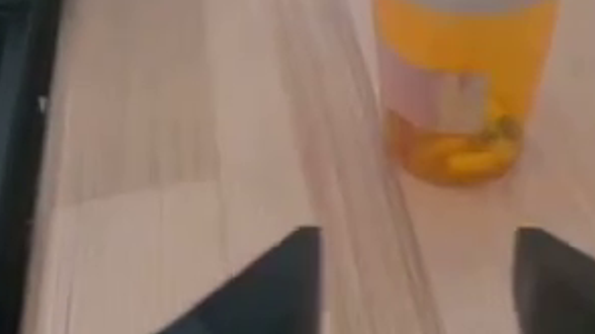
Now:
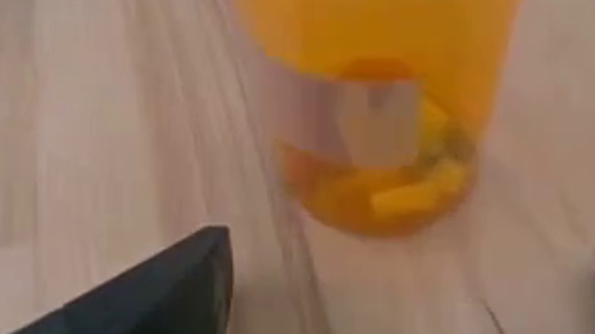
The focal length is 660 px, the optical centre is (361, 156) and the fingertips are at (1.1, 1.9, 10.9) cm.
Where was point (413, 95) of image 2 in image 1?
[484, 88]
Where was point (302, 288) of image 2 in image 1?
[400, 221]
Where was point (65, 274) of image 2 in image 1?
[239, 202]
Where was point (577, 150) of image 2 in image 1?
out of view
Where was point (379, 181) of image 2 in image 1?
[455, 148]
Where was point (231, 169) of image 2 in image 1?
[350, 138]
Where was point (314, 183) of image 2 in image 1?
[409, 148]
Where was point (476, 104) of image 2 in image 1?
[523, 104]
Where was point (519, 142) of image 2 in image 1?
[552, 132]
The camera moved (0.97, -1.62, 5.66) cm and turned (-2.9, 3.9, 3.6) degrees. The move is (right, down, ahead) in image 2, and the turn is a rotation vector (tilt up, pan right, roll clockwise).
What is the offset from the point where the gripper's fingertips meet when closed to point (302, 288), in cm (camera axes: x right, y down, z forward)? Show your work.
In image 1: (400, 221)
Lens distortion: small
Corrected for the turn = (400, 221) rotated by (2.9, -3.9, -3.6) degrees = (358, 186)
Disparity in y = 186 - 288 = -102 px
Pixels from centre = 186 - 156 = 30 px
Depth = (focal length * move down - pixels from centre * move ahead) / disparity = (660 * (-1.62) - 30 * 5.66) / (-102) = (-1069.2 - 169.8) / (-102) = -1239 / (-102) = 12.1 cm
Right of the camera = (x - centre x) * depth / focal length = (302 - 361) * 12.1 / 660 = -1.1 cm
Down from the camera = (y - centre y) * depth / focal length = (288 - 156) * 12.1 / 660 = 2.4 cm
From the fingertips = (right, down, depth) - fingertips = (-1.1, 2.4, 12.1) - (1.1, 1.9, 10.9) = (-2.2, 0.5, 1.2) cm
If I closed now, would that point be between the fingertips? maybe
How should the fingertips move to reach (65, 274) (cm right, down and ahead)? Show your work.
In image 1: (239, 202)
Lens distortion: small
Corrected for the turn = (239, 202) rotated by (2.9, -3.9, -3.6) degrees = (194, 178)
Disparity in x = 194 - 65 = 129 px
Pixels from centre = 194 - 361 = -167 px
Depth = (focal length * move right - pixels from centre * move ahead) / disparity = (660 * 0.97 - (-167) * 5.66) / 129 = (640.2 - (-945.22)) / 129 = 1585.42 / 129 = 12.3 cm
Right of the camera = (x - centre x) * depth / focal length = (65 - 361) * 12.3 / 660 = -5.5 cm
Down from the camera = (y - centre y) * depth / focal length = (274 - 156) * 12.3 / 660 = 2.2 cm
From the fingertips = (right, down, depth) - fingertips = (-5.5, 2.2, 12.3) - (1.1, 1.9, 10.9) = (-6.6, 0.3, 1.4) cm
If I closed now, would that point be between the fingertips? no
